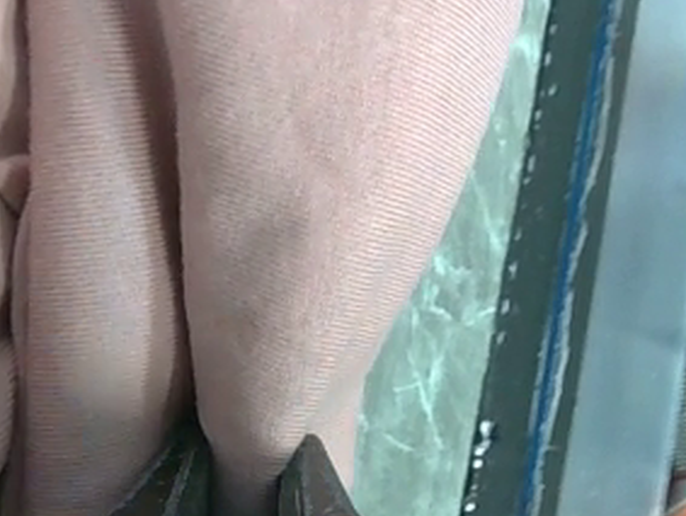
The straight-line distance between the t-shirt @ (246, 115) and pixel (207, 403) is 40 millimetres.
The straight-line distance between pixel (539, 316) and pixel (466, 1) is 268 millimetres.
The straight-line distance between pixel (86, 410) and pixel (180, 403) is 15 millimetres.
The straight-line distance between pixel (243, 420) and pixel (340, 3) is 55 millimetres.
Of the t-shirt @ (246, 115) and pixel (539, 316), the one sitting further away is pixel (539, 316).
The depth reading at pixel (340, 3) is 119 millimetres.
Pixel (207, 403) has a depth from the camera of 130 millimetres.
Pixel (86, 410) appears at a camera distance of 125 millimetres.
